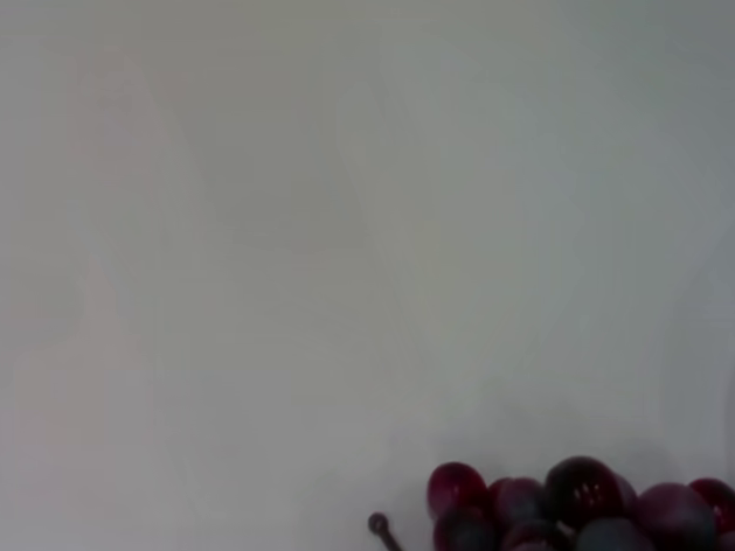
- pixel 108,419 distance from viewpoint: 25.9 cm.
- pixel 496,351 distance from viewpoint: 25.6 cm.
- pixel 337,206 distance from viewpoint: 28.7 cm.
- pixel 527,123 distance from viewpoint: 29.4 cm.
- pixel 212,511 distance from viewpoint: 24.2 cm.
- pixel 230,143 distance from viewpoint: 30.4 cm.
